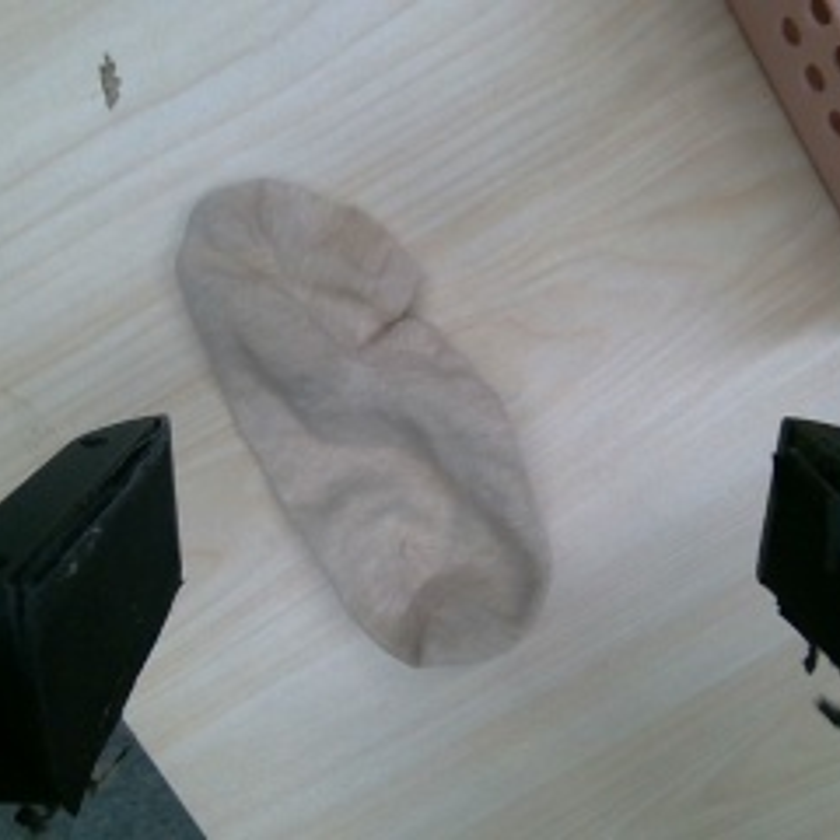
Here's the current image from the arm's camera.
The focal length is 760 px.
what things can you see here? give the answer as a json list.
["sock", "light wood-grain surface", "two gripper jaws", "pinkish-brown object with holes"]
What's your best estimate of how long the beige sock @ [369, 421] is?
Roughly 172mm at its longest.
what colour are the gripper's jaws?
black
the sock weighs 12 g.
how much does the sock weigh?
12 g
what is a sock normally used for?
it's worn on the foot to keep it warm and comfortable inside a shoe.
